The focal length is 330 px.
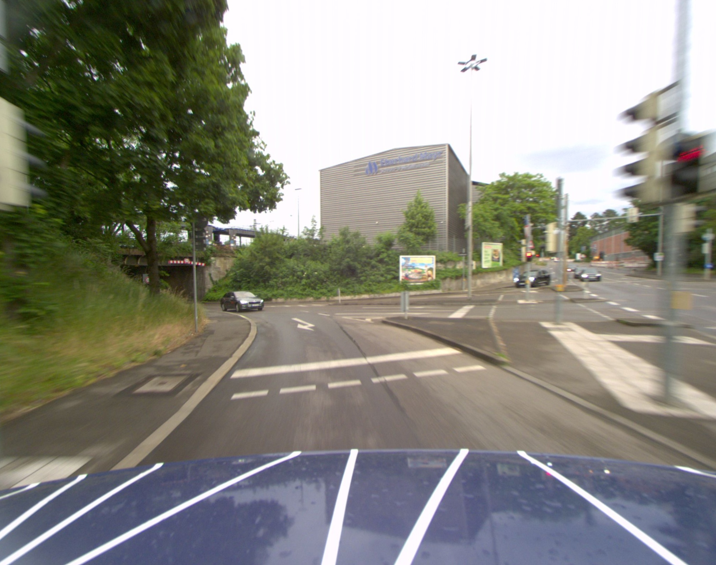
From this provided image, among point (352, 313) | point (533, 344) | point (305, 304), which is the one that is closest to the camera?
point (533, 344)

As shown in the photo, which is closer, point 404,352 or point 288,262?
point 404,352

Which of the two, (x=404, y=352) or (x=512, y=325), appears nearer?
(x=404, y=352)

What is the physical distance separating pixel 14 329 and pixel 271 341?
18.2 feet

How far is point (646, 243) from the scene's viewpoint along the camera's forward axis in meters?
52.7

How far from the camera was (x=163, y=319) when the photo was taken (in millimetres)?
10816

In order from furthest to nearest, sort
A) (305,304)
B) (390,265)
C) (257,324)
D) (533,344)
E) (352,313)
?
(390,265)
(305,304)
(352,313)
(257,324)
(533,344)

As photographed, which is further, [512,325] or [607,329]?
[512,325]

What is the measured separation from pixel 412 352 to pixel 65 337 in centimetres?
701

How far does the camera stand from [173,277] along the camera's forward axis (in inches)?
1539

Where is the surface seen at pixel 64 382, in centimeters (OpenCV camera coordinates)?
(-424, 145, 466)

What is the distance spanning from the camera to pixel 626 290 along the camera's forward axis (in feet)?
78.3

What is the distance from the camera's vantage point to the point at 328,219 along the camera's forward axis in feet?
152

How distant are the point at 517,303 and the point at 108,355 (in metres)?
19.1

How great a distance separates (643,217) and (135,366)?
845 cm

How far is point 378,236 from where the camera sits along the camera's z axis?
142 feet

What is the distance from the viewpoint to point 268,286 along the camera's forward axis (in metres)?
35.0

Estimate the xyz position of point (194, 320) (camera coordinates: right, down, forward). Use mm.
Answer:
(-5466, 1276, 10861)

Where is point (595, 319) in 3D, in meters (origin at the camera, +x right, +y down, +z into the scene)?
(8.67, 1.34, 11.92)

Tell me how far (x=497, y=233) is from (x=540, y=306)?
20.3 metres

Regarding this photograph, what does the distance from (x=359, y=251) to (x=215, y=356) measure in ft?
87.8

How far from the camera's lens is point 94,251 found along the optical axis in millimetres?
17294

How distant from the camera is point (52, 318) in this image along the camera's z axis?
5.84 metres
